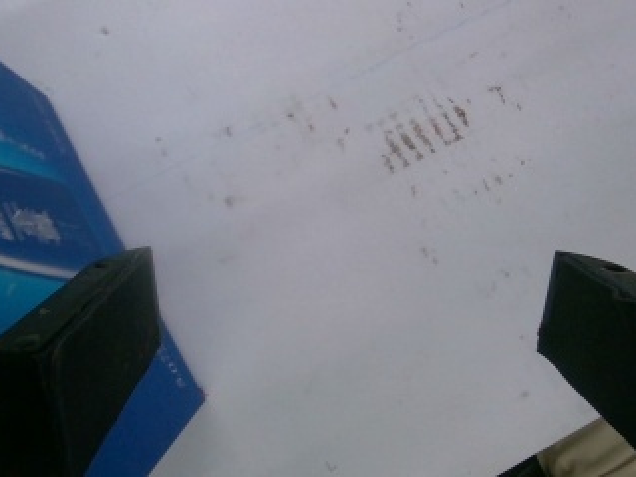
Query: Can you measure the box at (10, 199) to the point at (555, 211)?
Result: 0.337 meters
Query: The point at (193, 340) and the box at (10, 199): which of them is farther from the lens?
Result: The point at (193, 340)
Query: In this picture, how far from the camera is the point at (487, 446)?
Result: 0.305 meters
